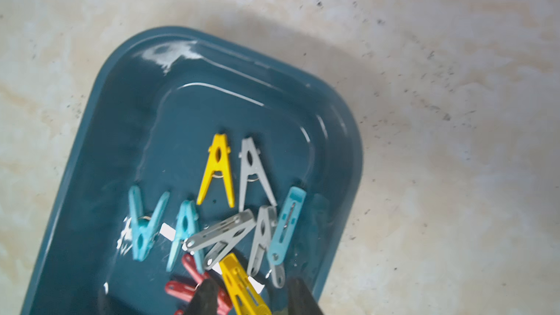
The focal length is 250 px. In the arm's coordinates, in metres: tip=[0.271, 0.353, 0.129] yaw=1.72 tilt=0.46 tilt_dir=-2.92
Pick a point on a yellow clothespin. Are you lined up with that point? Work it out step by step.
Yellow clothespin: at (250, 307)
Where the gripper would land: (260, 202)
Error right in the image ≈ -0.007 m
Error up in the image ≈ -0.073 m
Image right, in the arm's axes = (cos(yaw), sin(yaw)) = (cos(1.72), sin(1.72)) = (-0.149, 0.989)
Image up, in the arm's axes = (-sin(yaw), cos(yaw)) = (-0.989, -0.149)
Move = error right × image right + error up × image up = -0.007 × (-0.149, 0.989) + (-0.073) × (-0.989, -0.149) = (0.073, 0.004) m
New position = tip + move = (0.271, 0.353) + (0.073, 0.004) = (0.344, 0.357) m
Length of the move = √(0.073² + 0.004²) = 0.073 m
Lined up (within 0.02 m)? 0.073 ≥ 0.02, so no
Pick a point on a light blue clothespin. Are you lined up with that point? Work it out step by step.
Light blue clothespin: at (145, 227)
Where the gripper would land: (260, 202)
Error right in the image ≈ -0.094 m
Error up in the image ≈ -0.018 m
Image right, in the arm's axes = (cos(yaw), sin(yaw)) = (cos(1.72), sin(1.72)) = (-0.149, 0.989)
Image up, in the arm's axes = (-sin(yaw), cos(yaw)) = (-0.989, -0.149)
Move = error right × image right + error up × image up = -0.094 × (-0.149, 0.989) + (-0.018) × (-0.989, -0.149) = (0.032, -0.090) m
New position = tip + move = (0.271, 0.353) + (0.032, -0.090) = (0.303, 0.263) m
Length of the move = √(0.032² + (-0.090)²) = 0.096 m
Lined up (within 0.02 m)? 0.096 ≥ 0.02, so no
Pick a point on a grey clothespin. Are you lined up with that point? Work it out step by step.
Grey clothespin: at (252, 168)
Where the gripper would land: (260, 202)
Error right in the image ≈ -0.007 m
Error up in the image ≈ 0.028 m
Image right, in the arm's axes = (cos(yaw), sin(yaw)) = (cos(1.72), sin(1.72)) = (-0.149, 0.989)
Image up, in the arm's axes = (-sin(yaw), cos(yaw)) = (-0.989, -0.149)
Move = error right × image right + error up × image up = -0.007 × (-0.149, 0.989) + 0.028 × (-0.989, -0.149) = (-0.027, -0.011) m
New position = tip + move = (0.271, 0.353) + (-0.027, -0.011) = (0.244, 0.342) m
Length of the move = √((-0.027)² + (-0.011)²) = 0.029 m
Lined up (within 0.02 m)? 0.029 ≥ 0.02, so no
